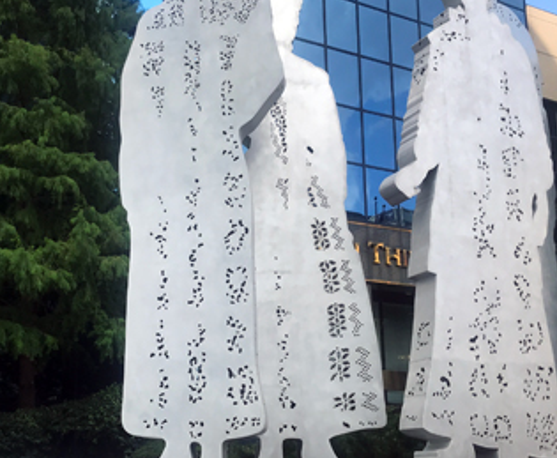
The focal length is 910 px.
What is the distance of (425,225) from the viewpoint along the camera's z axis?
36.4ft

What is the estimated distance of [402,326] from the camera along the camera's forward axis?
32.1 m

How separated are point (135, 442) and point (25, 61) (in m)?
8.67

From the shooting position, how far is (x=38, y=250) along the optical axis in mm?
18822

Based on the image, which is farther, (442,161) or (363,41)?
(363,41)

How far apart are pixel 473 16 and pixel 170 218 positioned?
16.9 feet

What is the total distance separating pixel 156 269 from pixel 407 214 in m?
22.0

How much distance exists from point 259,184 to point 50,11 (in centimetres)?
1212

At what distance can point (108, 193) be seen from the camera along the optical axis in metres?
20.4

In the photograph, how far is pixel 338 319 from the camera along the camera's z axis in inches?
429

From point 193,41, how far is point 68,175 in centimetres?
986

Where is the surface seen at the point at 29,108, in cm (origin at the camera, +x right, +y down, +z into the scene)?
(-571, -275, 2073)

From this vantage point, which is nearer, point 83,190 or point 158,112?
point 158,112

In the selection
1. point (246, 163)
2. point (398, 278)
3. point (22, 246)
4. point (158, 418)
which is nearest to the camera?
point (158, 418)

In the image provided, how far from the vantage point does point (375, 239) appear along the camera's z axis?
2969cm

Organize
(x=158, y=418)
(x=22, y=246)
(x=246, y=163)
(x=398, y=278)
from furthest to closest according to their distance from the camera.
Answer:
(x=398, y=278) → (x=22, y=246) → (x=246, y=163) → (x=158, y=418)

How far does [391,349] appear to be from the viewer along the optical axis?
104 ft

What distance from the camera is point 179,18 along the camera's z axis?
10647 millimetres

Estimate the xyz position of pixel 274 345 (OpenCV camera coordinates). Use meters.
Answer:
(-0.04, 1.38, 10.67)

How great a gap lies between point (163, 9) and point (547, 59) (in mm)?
33291

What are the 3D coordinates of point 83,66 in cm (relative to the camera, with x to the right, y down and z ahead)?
(-443, -369, 2073)

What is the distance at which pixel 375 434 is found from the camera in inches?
544

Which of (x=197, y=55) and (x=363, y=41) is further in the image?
(x=363, y=41)
